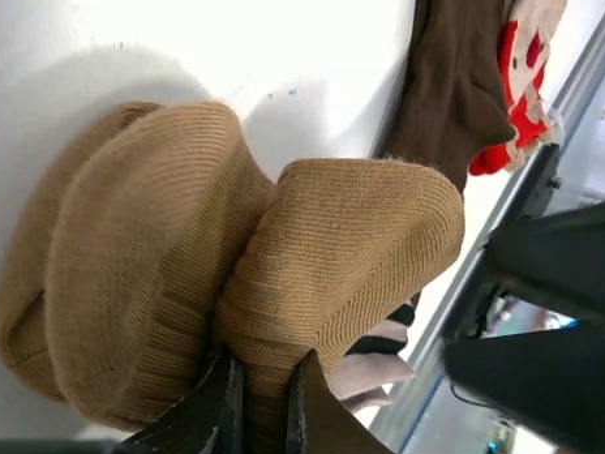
If I want to set a napkin beside the tan sock near 355,234 on the side away from the brown sock near 161,213, which side of the tan sock near 355,234 is that in the image, right or left?
(a) left
(b) right
-> b
If the gripper were lined up over the tan sock near 355,234 but meant to reach the brown sock near 161,213, which way should it shift in the image, left or right?
(a) right
(b) left
-> b
